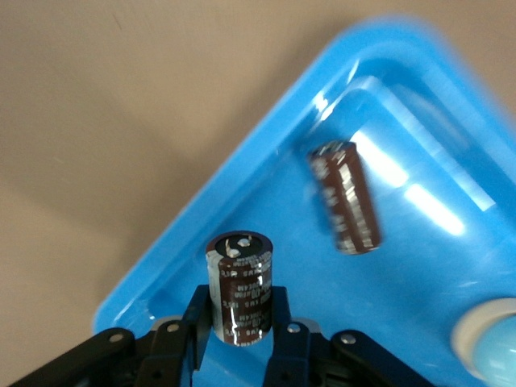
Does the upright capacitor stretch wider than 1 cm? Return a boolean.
true
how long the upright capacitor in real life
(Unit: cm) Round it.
5
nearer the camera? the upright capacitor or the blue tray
upright capacitor
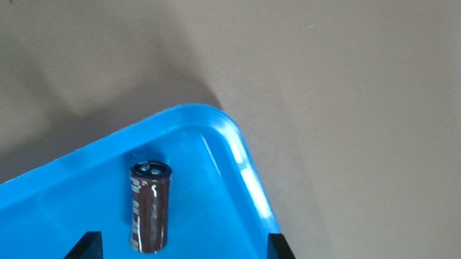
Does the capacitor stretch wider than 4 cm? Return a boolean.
false
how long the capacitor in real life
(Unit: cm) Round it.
7
